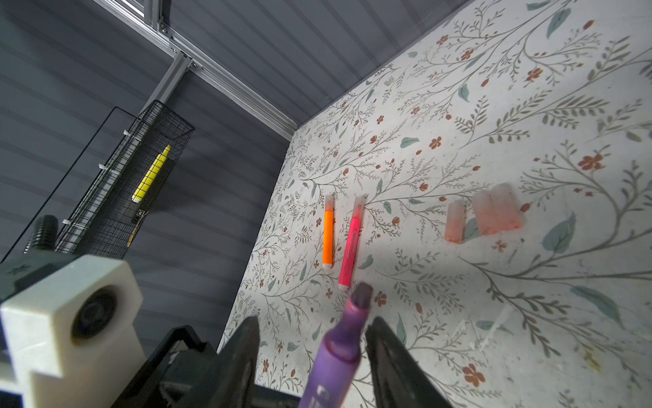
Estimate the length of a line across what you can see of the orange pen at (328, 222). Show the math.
Physical size ≈ 13.3 cm
Opposite edges: (327, 267), (329, 194)
Size in the image = sqrt((329 - 327)^2 + (267 - 194)^2) = 73 px
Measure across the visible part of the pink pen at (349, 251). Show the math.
Physical size ≈ 13.0 cm
Opposite edges: (343, 286), (361, 196)
Size in the image = sqrt((361 - 343)^2 + (286 - 196)^2) = 92 px
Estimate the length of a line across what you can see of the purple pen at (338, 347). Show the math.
Physical size ≈ 1.5 cm
Opposite edges: (321, 341), (360, 355)
Size in the image = sqrt((360 - 321)^2 + (355 - 341)^2) = 41 px
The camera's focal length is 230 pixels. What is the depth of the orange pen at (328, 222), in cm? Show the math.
Depth = focal length * physical size / size in the image = 230 * 13.3 / 73 = 41.9 cm
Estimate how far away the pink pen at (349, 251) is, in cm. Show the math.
Depth = focal length * physical size / size in the image = 230 * 13.0 / 92 = 32.5 cm
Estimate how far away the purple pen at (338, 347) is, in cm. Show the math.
Depth = focal length * physical size / size in the image = 230 * 1.5 / 41 = 8.4 cm
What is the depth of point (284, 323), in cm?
39.9
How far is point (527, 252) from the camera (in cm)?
18.5
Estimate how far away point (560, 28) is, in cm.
23.6
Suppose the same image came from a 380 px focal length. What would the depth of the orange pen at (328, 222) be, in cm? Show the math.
Depth = focal length * physical size / size in the image = 380 * 13.3 / 73 = 69.2 cm
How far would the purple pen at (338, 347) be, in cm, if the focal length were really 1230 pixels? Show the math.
Depth = focal length * physical size / size in the image = 1230 * 1.5 / 41 = 45.0 cm
